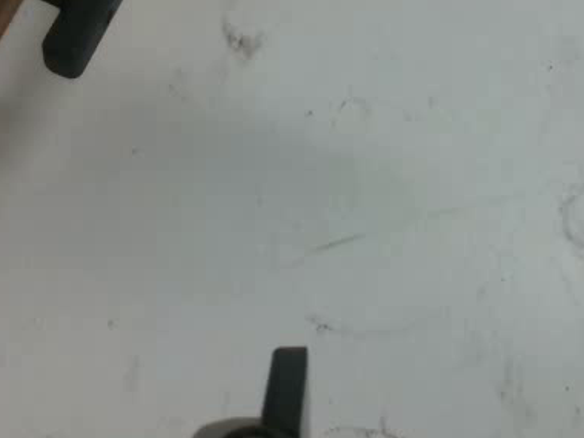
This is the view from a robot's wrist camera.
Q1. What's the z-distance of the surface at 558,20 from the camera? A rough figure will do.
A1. 461 millimetres

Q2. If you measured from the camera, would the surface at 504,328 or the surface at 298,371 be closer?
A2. the surface at 298,371

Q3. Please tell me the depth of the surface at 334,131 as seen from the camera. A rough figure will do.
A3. 426 millimetres

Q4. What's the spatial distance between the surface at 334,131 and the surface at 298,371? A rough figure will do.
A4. 271 millimetres

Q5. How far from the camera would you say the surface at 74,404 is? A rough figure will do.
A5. 376 millimetres

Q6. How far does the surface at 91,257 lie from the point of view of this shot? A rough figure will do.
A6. 394 millimetres

